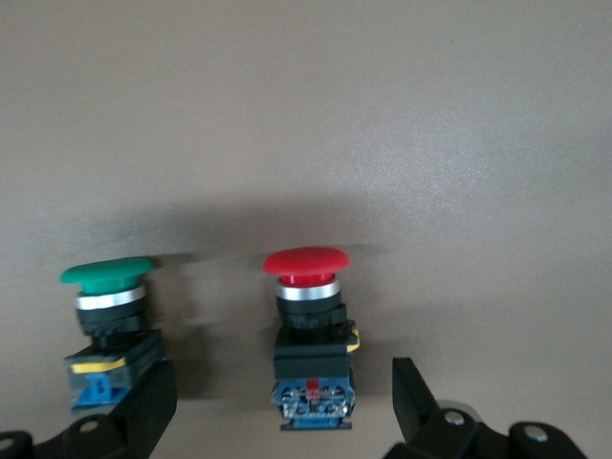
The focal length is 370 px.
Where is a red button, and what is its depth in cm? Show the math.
Position in the image: (304, 267)
Endpoints: (263, 267), (345, 267)
Size in pixels = 345 - 263 = 82 px
True size: about 3.9 cm
Depth = focal length * true size / size in pixels = 370 * 3.9 / 82 = 17.6 cm
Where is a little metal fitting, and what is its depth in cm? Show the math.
Position in the image: (111, 300)
Endpoints: (104, 261), (119, 343)
Size in pixels = sqrt((119 - 104)^2 + (343 - 261)^2) = 83 px
True size: about 4.1 cm
Depth = focal length * true size / size in pixels = 370 * 4.1 / 83 = 18.3 cm
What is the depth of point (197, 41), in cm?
19.5
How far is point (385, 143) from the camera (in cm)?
19.1
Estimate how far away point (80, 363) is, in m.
0.171
